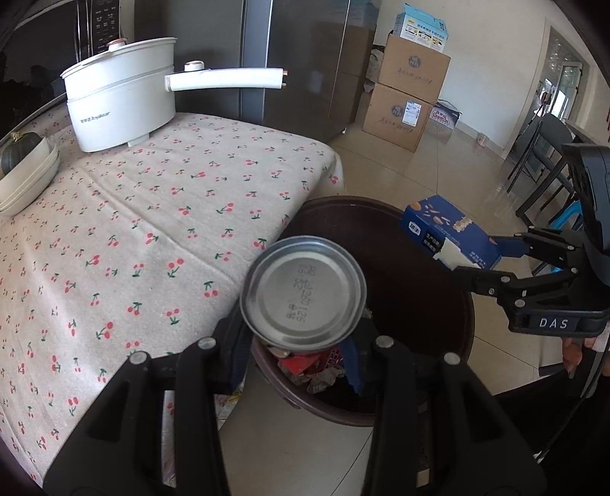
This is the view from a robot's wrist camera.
Depth order question: does the can at (302, 294) come after point (100, 161) going away from the camera? Answer in JSON.
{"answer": false}

Along the viewing direction, how far away is point (267, 174), in centimeters? Answer in JSON.
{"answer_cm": 25.9}

Report the depth difference of point (124, 112) with respect to point (302, 268). (Unit: centimeters) Answer in JSON.
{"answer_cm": 15.7}

what's the real distance point (267, 174) to point (130, 98)
(Unit: centimeters) Answer in JSON.
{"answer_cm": 26.9}

Find the depth of point (447, 129). (Unit: centimeters) Answer in JSON.
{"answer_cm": 172.4}

What's the camera depth reading for point (130, 98), in centimeters? Answer in JSON.
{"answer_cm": 24.6}

What's the z-distance of point (324, 174) from the camera, in centimeters? Answer in JSON.
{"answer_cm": 30.0}

